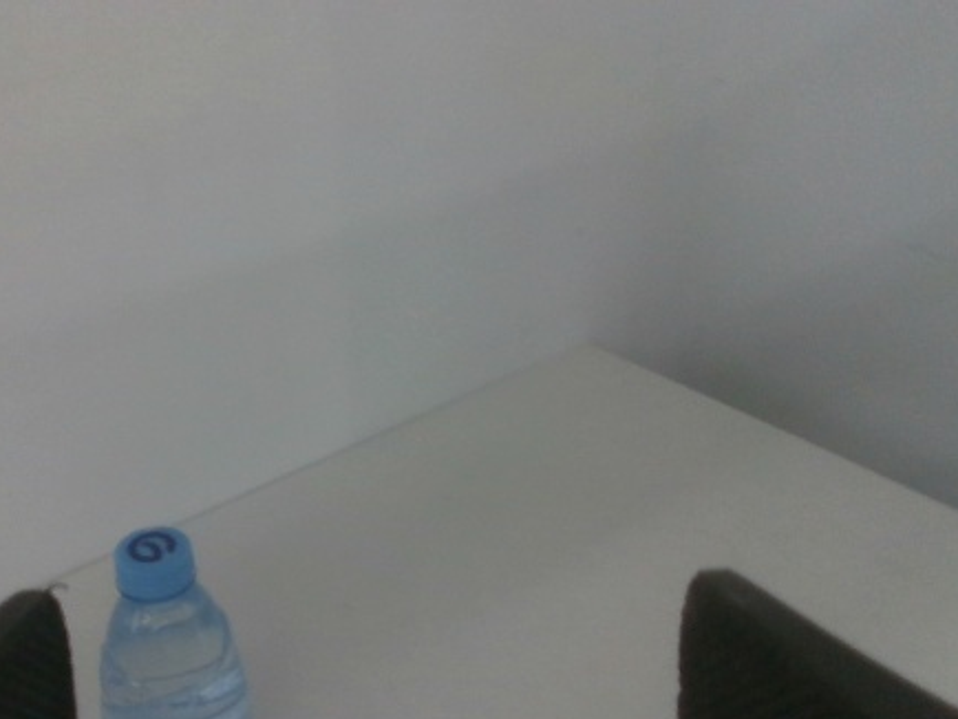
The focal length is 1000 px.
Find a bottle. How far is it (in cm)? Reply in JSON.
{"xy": [175, 706], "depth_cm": 40.8}
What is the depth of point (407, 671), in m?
0.576
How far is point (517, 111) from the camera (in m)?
0.731
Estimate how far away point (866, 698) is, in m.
0.087
